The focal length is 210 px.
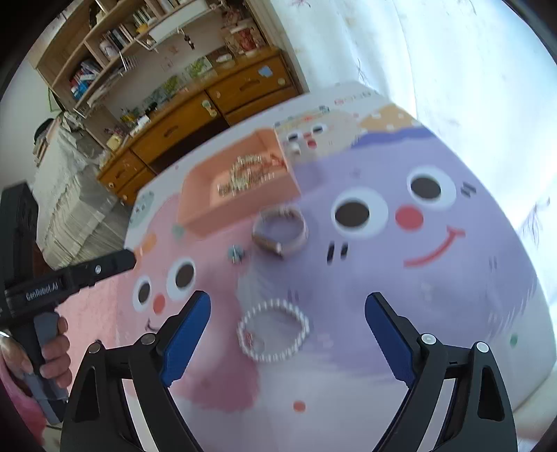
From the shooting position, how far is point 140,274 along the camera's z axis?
31.3 cm

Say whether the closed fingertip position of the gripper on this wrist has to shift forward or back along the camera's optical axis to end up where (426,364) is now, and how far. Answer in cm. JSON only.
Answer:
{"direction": "back", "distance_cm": 7.8}

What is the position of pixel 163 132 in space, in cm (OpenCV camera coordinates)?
(-61.5, -54.0, 88.5)

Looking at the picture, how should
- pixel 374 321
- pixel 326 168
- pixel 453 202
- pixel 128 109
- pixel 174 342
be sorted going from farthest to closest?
pixel 128 109 > pixel 326 168 > pixel 453 202 > pixel 374 321 > pixel 174 342

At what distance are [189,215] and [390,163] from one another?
11.58 inches

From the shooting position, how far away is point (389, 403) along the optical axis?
0.440 feet

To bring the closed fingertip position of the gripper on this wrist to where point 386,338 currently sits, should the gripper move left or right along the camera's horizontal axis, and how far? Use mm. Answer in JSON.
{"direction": "right", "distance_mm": 43}

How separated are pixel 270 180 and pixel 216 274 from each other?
0.14 meters

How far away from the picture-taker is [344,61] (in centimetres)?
42.9

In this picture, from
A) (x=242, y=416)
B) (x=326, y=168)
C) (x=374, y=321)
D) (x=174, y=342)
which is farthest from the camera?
(x=326, y=168)

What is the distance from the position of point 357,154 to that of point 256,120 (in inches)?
9.97

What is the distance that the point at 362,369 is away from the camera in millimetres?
159

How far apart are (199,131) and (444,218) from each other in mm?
1134

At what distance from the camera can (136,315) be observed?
0.27 m

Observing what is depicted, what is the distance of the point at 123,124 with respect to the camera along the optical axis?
1180mm

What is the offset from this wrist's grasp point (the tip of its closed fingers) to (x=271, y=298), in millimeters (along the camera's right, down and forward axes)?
(-15, 27, 93)

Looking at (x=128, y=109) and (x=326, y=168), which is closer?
(x=326, y=168)

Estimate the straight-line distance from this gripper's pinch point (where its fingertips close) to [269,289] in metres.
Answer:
0.10

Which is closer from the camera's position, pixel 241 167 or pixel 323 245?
pixel 323 245

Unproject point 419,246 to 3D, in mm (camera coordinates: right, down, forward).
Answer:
(138, 9, 193)

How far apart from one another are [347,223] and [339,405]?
0.19m

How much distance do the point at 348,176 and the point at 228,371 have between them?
0.897 ft

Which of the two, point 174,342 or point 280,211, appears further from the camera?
point 280,211

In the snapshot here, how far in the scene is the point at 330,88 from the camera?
403mm

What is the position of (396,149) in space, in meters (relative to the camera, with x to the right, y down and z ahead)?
(0.158, -0.125, 0.260)

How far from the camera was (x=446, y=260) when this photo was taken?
17.5cm

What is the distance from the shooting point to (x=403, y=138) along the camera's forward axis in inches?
10.41
